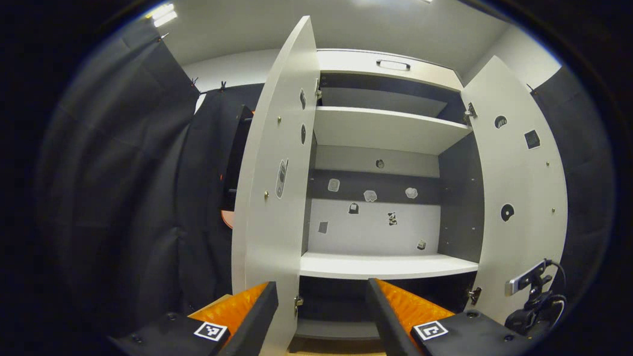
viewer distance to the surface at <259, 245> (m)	0.17
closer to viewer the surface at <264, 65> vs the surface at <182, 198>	surface at <182, 198>
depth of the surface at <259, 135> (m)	0.17
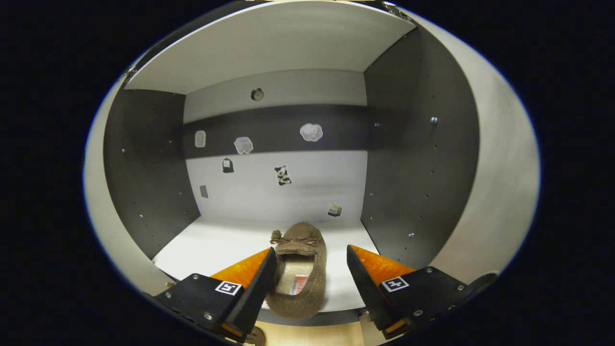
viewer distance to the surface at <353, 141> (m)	0.33
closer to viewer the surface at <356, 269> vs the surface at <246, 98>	surface at <356, 269>
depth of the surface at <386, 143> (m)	0.24
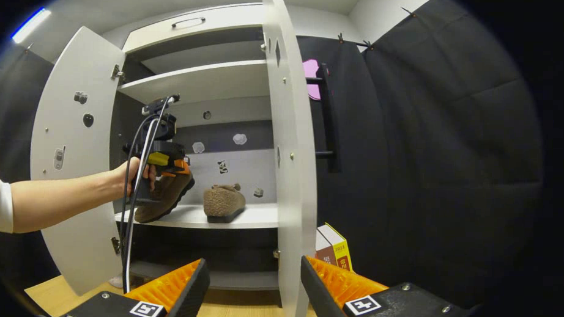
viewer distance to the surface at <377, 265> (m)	0.84
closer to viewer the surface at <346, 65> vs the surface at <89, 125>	surface at <89, 125>
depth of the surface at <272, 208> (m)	0.58
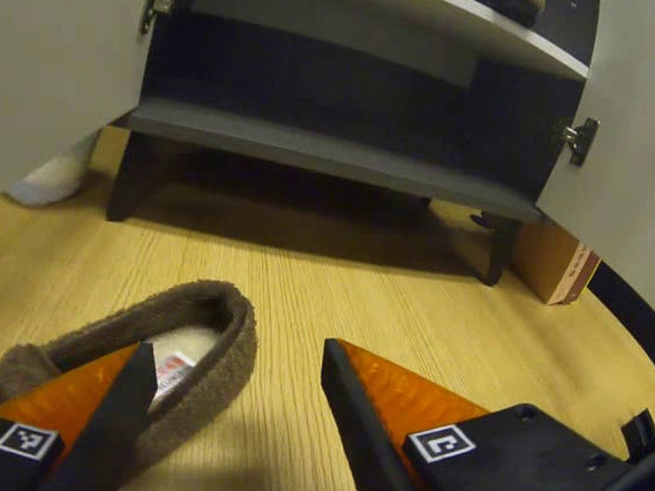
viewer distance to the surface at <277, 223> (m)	0.43
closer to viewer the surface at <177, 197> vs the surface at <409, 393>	surface at <409, 393>
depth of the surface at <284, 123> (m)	0.36
